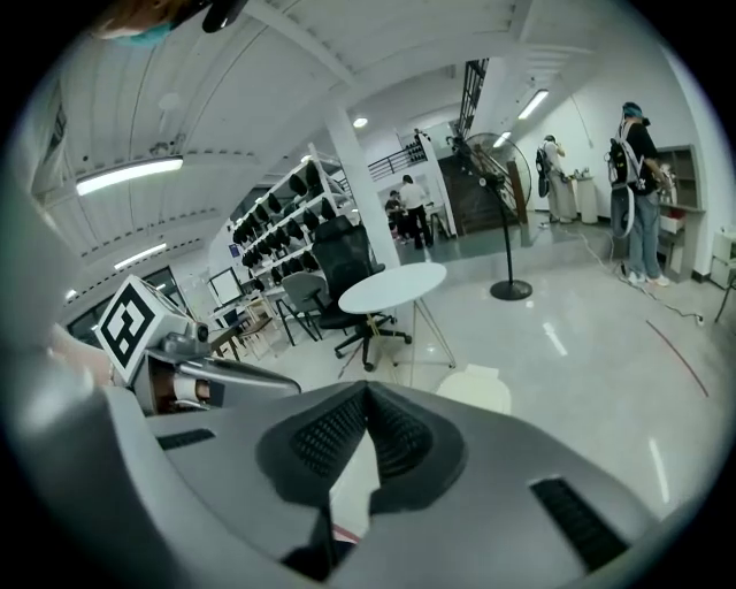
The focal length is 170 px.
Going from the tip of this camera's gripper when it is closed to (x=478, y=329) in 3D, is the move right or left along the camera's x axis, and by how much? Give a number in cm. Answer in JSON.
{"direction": "right", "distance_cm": 83.6}

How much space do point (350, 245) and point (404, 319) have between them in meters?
0.881

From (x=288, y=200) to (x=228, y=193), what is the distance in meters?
1.758

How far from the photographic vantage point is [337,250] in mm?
1464

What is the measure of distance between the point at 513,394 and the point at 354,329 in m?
1.484

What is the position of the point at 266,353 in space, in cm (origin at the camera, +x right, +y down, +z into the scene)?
(-138.4, 76.2, 203.0)

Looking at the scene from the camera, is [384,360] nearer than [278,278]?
Yes

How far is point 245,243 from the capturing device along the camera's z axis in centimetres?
231.0

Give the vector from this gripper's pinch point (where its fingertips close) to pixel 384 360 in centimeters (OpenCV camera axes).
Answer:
(11.2, 44.0, 116.8)

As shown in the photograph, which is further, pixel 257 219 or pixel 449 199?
pixel 449 199

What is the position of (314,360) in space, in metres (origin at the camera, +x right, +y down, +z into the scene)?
(-0.543, 0.623, 1.572)

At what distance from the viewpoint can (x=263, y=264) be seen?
230.8cm

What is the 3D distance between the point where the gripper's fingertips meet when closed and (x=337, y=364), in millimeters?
1450

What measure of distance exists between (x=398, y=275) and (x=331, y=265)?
828mm

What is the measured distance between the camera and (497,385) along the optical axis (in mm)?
411

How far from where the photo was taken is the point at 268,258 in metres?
2.322

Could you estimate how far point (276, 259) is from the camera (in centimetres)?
231.0

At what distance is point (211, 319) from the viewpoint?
209.7 centimetres

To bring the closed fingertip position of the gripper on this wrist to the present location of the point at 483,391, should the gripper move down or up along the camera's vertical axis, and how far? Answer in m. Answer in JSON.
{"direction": "down", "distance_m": 0.225}

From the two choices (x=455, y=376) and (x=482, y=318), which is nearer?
(x=455, y=376)

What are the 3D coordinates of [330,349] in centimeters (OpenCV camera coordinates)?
(-40.4, 53.2, 167.2)

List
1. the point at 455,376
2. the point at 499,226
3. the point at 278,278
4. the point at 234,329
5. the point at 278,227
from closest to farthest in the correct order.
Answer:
1. the point at 455,376
2. the point at 234,329
3. the point at 278,227
4. the point at 278,278
5. the point at 499,226

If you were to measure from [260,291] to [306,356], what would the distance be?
5.383ft

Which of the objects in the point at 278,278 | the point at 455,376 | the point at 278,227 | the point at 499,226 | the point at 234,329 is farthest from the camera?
the point at 499,226

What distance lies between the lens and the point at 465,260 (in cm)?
185.7

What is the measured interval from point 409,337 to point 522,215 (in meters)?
3.542

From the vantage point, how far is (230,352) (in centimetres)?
251.0
